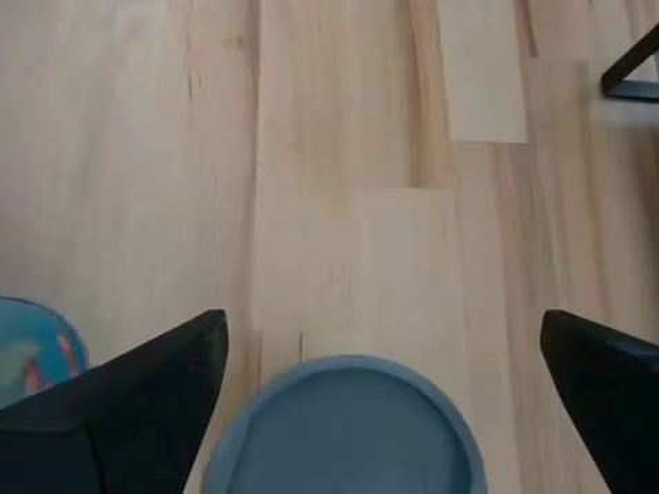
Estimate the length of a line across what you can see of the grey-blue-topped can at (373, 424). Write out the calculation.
Actual size ≈ 5.4 cm
Edge pixels: (234, 424), (466, 424)
Size in pixels = 466 - 234 = 232 px
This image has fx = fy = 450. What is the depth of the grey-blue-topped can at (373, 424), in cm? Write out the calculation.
Depth = focal length * actual size / size in pixels = 450 * 5.4 / 232 = 10.5 cm
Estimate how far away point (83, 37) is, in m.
0.205
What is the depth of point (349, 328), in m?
0.190
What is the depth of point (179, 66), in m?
0.208
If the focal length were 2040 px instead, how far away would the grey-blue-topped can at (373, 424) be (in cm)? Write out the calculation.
Depth = focal length * actual size / size in pixels = 2040 * 5.4 / 232 = 47.5 cm
